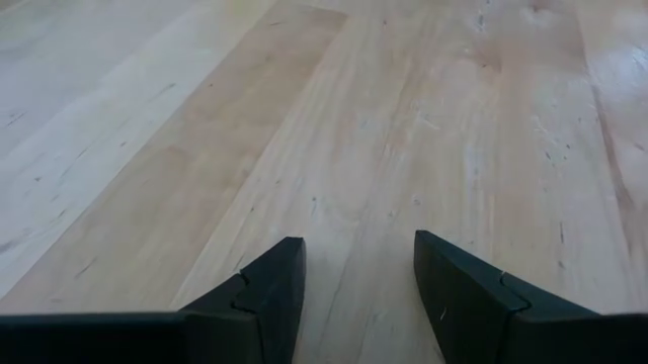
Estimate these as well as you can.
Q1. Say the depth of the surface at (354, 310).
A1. 10.2 centimeters

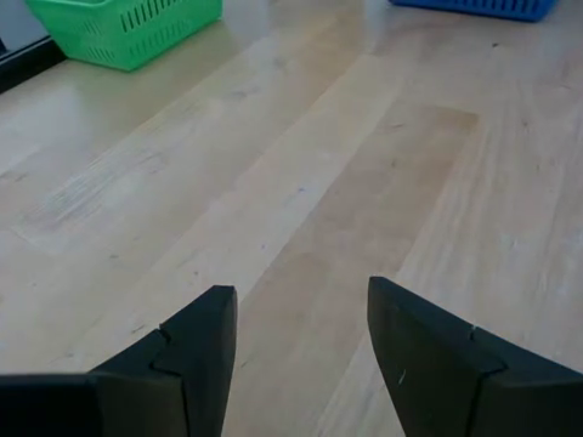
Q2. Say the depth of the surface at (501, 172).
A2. 18.8 centimeters

